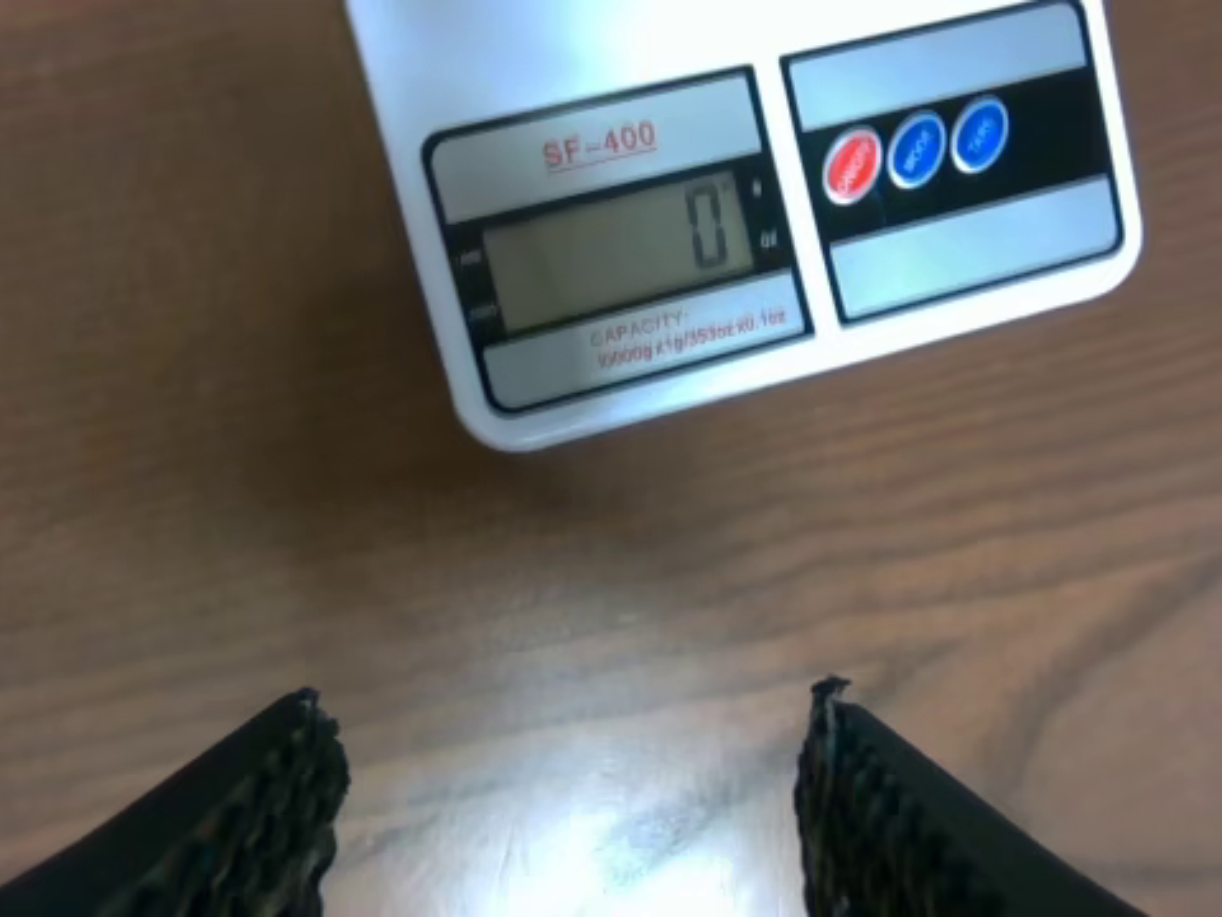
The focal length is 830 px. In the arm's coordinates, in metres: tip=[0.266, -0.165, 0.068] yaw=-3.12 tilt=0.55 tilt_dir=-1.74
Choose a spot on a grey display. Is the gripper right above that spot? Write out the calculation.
Grey display: pixel (625, 250)
Going straight down, the gripper lands at: (528, 654)
Offset right in the image ≈ 0.017 m
Offset up in the image ≈ 0.080 m
Image right, in the arm's axes = (cos(yaw), sin(yaw)) = (cos(-3.12), sin(-3.12)) = (-1.000, -0.022)
Image up, in the arm's axes = (-sin(yaw), cos(yaw)) = (0.022, -1.000)
Move = offset right · image right + offset up · image up = 0.017 · (-1.000, -0.022) + 0.080 · (0.022, -1.000) = (-0.015, -0.080) m
New position = tip + move = (0.266, -0.165) + (-0.015, -0.080) = (0.251, -0.245) m
Length of the move = √((-0.015)² + (-0.080)²) = 0.081 m
Lined up (within 0.02 m)? 0.081 ≥ 0.02, so no
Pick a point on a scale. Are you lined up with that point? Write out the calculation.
Scale: pixel (742, 192)
Going straight down, the gripper lands at: (528, 654)
Offset right in the image ≈ 0.040 m
Offset up in the image ≈ 0.092 m
Image right, in the arm's axes = (cos(yaw), sin(yaw)) = (cos(-3.12), sin(-3.12)) = (-1.000, -0.022)
Image up, in the arm's axes = (-sin(yaw), cos(yaw)) = (0.022, -1.000)
Move = offset right · image right + offset up · image up = 0.040 · (-1.000, -0.022) + 0.092 · (0.022, -1.000) = (-0.038, -0.093) m
New position = tip + move = (0.266, -0.165) + (-0.038, -0.093) = (0.228, -0.258) m
Length of the move = √((-0.038)² + (-0.093)²) = 0.100 m
Lined up (within 0.02 m)? 0.100 ≥ 0.02, so no
